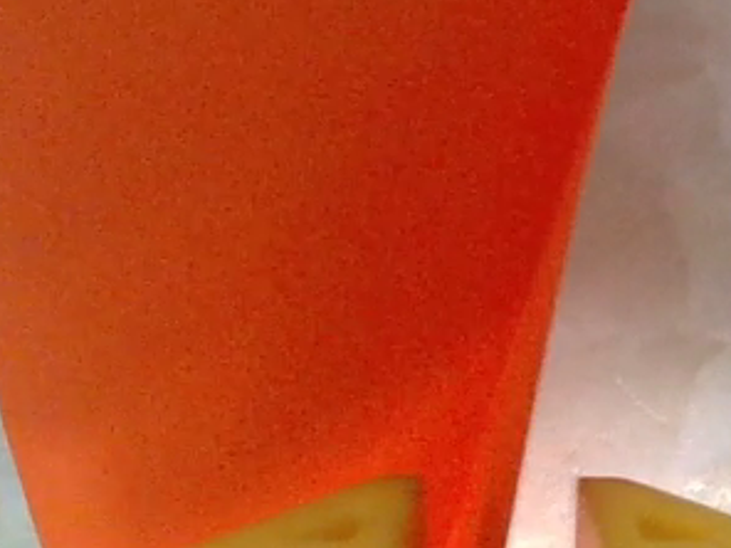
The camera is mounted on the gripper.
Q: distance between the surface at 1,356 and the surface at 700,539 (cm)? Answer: 9.4
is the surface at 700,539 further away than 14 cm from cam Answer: No.
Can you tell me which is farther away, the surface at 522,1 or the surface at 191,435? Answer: surface at 191,435
